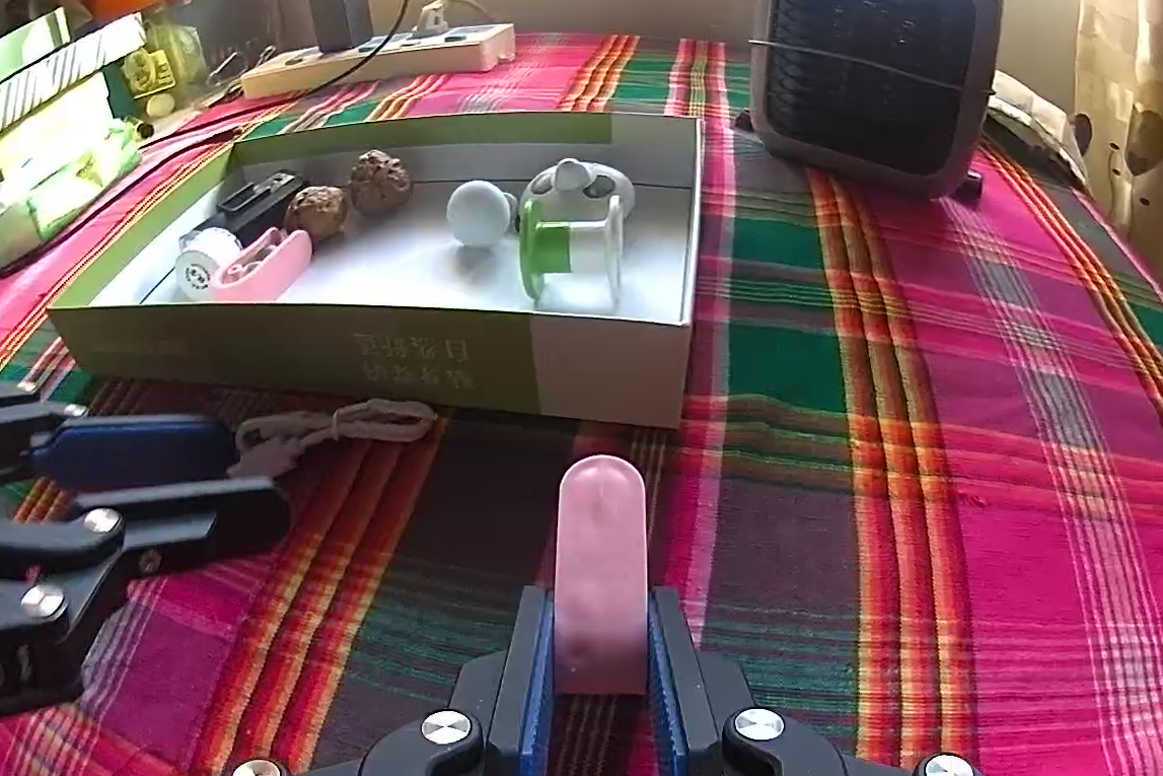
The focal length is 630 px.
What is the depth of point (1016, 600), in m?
0.13
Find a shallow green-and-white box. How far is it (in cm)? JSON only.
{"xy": [618, 368], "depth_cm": 15.3}
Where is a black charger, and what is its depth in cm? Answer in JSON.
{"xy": [339, 16], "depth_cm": 40.5}
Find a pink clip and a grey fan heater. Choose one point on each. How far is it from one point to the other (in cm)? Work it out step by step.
Pink clip: pixel (601, 569), depth ≈ 11.7 cm
Grey fan heater: pixel (875, 57), depth ≈ 21.6 cm
Difference in the image plane ≈ 23.2 cm
Depth difference = 21.6 - 11.7 = 9.9 cm
Total distance = √(difference in the image plane² + depth difference²) = √(23.2² + 9.9²) = 25.2 cm
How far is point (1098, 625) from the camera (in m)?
0.12
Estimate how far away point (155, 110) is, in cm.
48.0
